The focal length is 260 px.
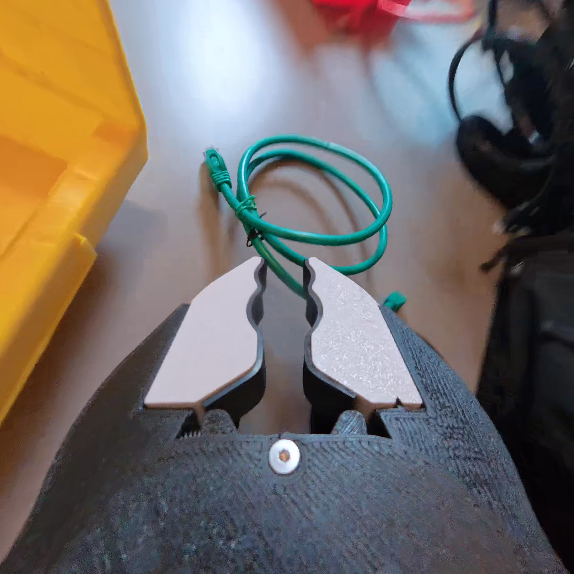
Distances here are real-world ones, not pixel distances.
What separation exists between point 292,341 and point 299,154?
0.154 metres

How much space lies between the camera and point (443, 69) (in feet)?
1.265

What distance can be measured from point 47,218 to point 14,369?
56mm

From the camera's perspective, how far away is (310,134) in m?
0.236

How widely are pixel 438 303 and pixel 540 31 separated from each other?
0.269 metres

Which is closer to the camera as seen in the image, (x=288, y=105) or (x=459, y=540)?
(x=459, y=540)

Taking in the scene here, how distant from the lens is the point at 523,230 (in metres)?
0.345

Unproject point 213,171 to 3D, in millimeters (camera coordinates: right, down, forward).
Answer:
(-48, -76, 168)

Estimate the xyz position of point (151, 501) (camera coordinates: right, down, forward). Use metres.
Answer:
(-0.023, 0.036, 0.045)

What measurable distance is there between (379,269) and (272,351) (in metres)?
0.123

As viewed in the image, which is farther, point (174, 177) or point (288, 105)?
point (288, 105)

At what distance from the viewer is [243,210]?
0.150m

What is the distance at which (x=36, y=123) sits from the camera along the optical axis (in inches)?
4.93

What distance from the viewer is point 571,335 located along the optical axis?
22.2 centimetres

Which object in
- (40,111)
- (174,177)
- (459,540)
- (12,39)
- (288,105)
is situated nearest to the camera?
(459,540)

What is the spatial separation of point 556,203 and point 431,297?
208mm

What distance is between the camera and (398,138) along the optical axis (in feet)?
0.958

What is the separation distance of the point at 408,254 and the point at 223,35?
0.259 metres

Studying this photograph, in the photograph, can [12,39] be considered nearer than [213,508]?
No

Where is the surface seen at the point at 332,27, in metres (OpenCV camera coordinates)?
(0.053, -0.302, 0.292)

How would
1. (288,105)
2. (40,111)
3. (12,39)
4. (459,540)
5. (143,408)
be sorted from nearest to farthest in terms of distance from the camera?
(459,540) < (143,408) < (12,39) < (40,111) < (288,105)

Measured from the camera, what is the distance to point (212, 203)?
7.13 inches

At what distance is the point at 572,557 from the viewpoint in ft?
0.703
